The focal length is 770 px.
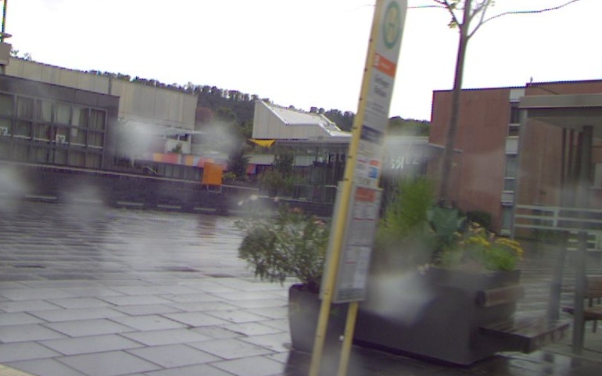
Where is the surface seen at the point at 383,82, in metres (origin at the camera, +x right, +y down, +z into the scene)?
(0.57, -0.73, 5.76)

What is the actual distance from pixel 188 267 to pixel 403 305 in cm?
604

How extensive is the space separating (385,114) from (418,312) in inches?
99.7

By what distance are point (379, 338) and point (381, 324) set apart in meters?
0.12

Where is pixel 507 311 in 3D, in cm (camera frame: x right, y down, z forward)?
(210, 124, 838)

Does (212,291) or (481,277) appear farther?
(212,291)

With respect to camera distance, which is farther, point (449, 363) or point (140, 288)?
point (140, 288)

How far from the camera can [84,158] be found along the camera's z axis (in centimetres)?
3558

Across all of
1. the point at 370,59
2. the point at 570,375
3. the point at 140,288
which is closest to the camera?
the point at 370,59

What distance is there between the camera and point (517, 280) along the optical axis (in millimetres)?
8521

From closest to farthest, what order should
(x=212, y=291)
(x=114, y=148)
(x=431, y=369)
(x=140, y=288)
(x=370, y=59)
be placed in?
1. (x=370, y=59)
2. (x=431, y=369)
3. (x=140, y=288)
4. (x=212, y=291)
5. (x=114, y=148)

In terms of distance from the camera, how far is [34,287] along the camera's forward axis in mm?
9071

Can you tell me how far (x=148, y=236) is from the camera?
59.4 ft

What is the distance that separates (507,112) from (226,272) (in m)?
43.8

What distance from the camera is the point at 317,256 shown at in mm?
7707

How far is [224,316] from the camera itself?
8623 millimetres

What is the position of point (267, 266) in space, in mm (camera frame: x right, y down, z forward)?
(-333, 730, 7401)

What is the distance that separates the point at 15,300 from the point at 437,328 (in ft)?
14.6

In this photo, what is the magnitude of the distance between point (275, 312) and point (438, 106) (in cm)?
4881

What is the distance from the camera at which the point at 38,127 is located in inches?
1324

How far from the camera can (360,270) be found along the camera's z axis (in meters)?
5.82

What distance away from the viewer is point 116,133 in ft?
121

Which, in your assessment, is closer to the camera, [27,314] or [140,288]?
[27,314]
